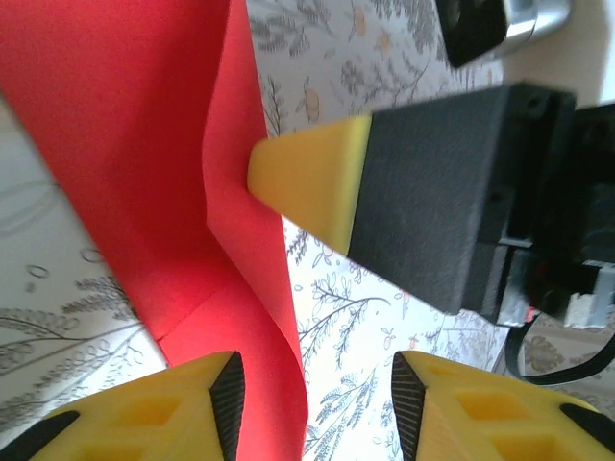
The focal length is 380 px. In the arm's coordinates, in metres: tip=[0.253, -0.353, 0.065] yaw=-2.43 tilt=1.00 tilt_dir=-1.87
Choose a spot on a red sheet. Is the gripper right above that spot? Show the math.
Red sheet: pixel (133, 93)
Where the gripper would land: (199, 337)
Offset right in the picture ≈ -0.022 m
Offset up in the picture ≈ 0.074 m
Picture right, in the arm's axes = (cos(yaw), sin(yaw)) = (cos(-2.43), sin(-2.43)) = (-0.757, -0.653)
Picture up, in the arm's axes = (-sin(yaw), cos(yaw)) = (0.653, -0.757)
Move = offset right · picture right + offset up · picture up = -0.022 · (-0.757, -0.653) + 0.074 · (0.653, -0.757) = (0.065, -0.042) m
New position = tip + move = (0.253, -0.353) + (0.065, -0.042) = (0.318, -0.395) m
Length of the move = √(0.065² + (-0.042)²) = 0.077 m
Lined up (within 0.02 m)? 0.077 ≥ 0.02, so no
